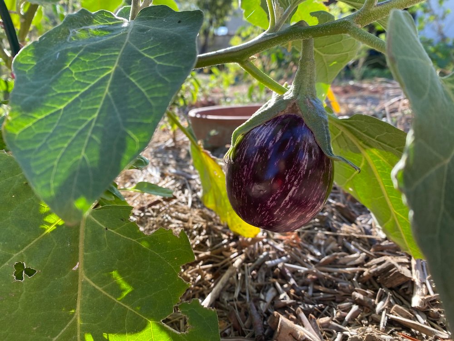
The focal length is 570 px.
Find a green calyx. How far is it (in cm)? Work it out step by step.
Position in the image: (294, 106)
Edge pixels: (226, 162), (315, 88)
Size in the image = √((315 - 226)² + (162 - 88)²) = 116 px
Real size ≈ 8.1 cm
Depth = focal length · real size / size in the image = 570 · 8.1 / 116 = 39.8 cm
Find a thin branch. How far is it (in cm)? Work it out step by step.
Position in the image: (269, 42)
Edge pixels: (196, 63), (347, 22)
Size in the image = √((347 - 196)² + (63 - 22)²) = 156 px
Real size ≈ 11.0 cm
Depth = focal length · real size / size in the image = 570 · 11.0 / 156 = 40.2 cm
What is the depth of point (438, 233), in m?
0.276
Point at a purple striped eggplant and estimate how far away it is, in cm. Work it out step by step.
Position in the image: (279, 175)
Edge pixels: (266, 228), (293, 115)
Size in the image = √((293 - 266)² + (228 - 115)²) = 116 px
Real size ≈ 7.9 cm
Depth = focal length · real size / size in the image = 570 · 7.9 / 116 = 38.8 cm
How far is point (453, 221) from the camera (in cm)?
28.1
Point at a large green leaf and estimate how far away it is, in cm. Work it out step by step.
Position in the image: (94, 100)
Edge pixels: (30, 182), (166, 7)
Size in the image = √((166 - 30)² + (182 - 7)²) = 222 px
Real size ≈ 11.9 cm
Depth = focal length · real size / size in the image = 570 · 11.9 / 222 = 30.6 cm
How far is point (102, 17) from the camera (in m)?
0.371
